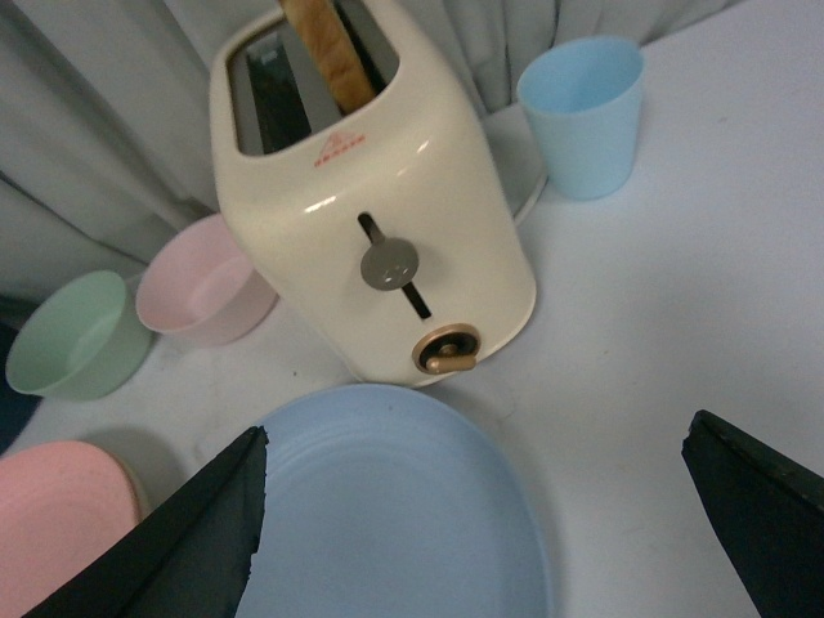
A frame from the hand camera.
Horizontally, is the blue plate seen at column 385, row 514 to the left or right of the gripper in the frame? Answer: left
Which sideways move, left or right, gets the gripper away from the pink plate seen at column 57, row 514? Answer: right
